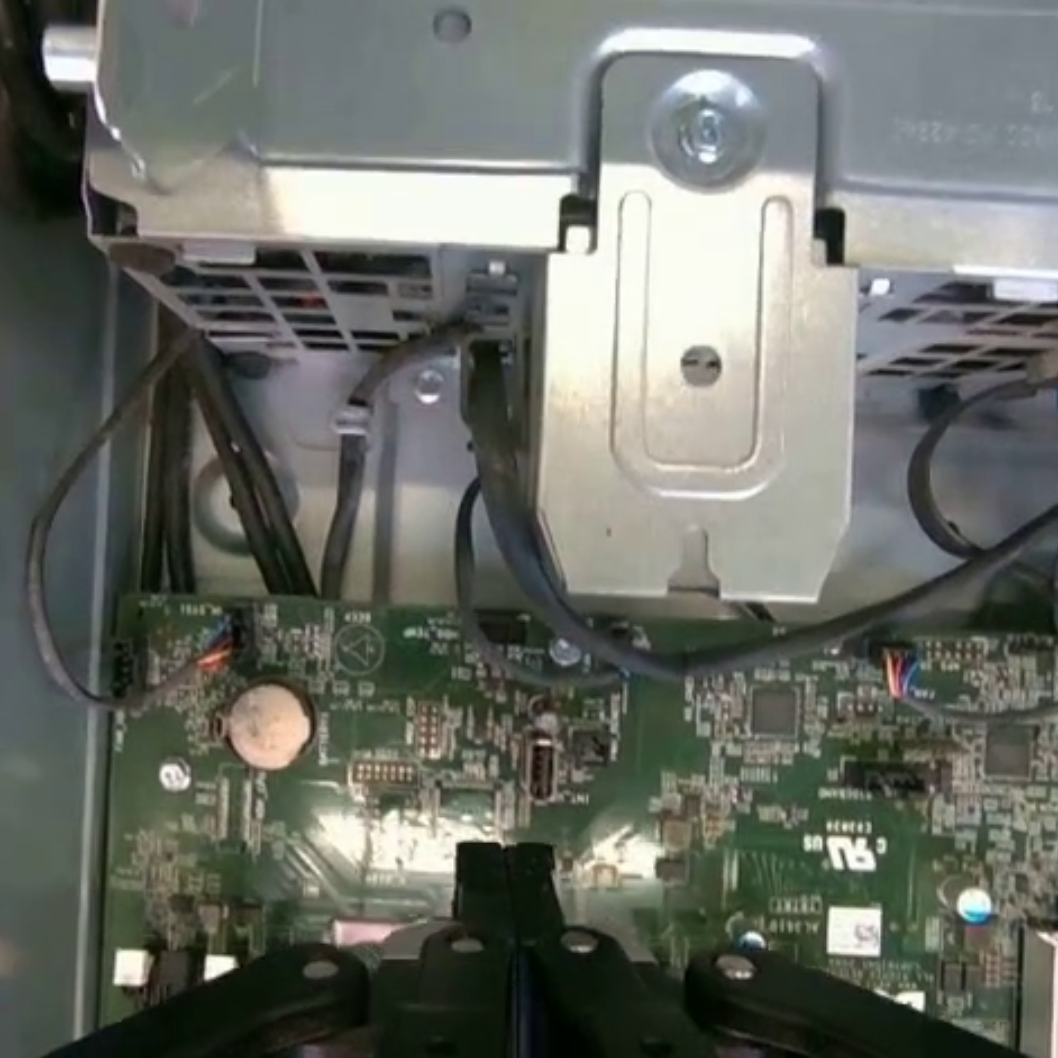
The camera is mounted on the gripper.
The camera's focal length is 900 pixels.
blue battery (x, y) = no blue battery visible
the round coin battery span across (millimeters) = 20
